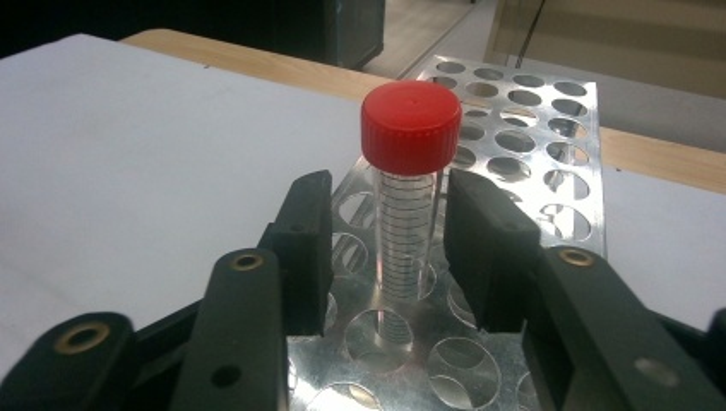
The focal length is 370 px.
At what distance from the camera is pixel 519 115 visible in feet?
0.641

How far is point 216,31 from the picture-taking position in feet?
3.977

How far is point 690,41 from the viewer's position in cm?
109.9

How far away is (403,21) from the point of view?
8.597 ft

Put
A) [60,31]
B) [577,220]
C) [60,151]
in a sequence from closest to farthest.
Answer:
[577,220] → [60,151] → [60,31]

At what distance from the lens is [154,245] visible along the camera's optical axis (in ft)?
0.724

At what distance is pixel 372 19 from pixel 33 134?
173.4cm

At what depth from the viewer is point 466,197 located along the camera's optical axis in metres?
0.086

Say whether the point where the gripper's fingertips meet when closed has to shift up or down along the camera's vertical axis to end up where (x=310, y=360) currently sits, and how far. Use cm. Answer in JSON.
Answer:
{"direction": "down", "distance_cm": 3.5}

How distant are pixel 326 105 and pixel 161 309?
0.731 ft

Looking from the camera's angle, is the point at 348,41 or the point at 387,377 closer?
the point at 387,377

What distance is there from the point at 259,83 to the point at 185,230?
0.652 ft

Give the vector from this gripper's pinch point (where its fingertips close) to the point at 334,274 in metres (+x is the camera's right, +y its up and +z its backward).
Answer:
(-0.018, -0.016, -0.007)

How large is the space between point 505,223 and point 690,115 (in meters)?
2.361

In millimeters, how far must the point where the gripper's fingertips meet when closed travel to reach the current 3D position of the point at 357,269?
20

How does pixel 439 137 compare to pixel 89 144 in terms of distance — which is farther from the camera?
pixel 89 144

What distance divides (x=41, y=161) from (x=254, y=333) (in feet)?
1.043

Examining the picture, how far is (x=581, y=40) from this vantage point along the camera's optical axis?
121.0cm

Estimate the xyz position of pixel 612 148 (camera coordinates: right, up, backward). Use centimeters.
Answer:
(22.7, 5.2, -33.7)

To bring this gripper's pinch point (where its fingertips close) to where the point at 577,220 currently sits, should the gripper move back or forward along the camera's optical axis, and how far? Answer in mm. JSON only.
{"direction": "forward", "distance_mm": 28}

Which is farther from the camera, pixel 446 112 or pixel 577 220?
pixel 577 220

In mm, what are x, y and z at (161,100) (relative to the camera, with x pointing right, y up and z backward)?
(-187, 98, -346)

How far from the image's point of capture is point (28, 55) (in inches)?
16.01

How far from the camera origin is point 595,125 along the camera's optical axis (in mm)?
190

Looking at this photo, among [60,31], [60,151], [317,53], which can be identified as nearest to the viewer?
[60,151]

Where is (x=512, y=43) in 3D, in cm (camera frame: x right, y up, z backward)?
(53.3, 57.4, -131.6)

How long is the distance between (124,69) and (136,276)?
0.951 ft
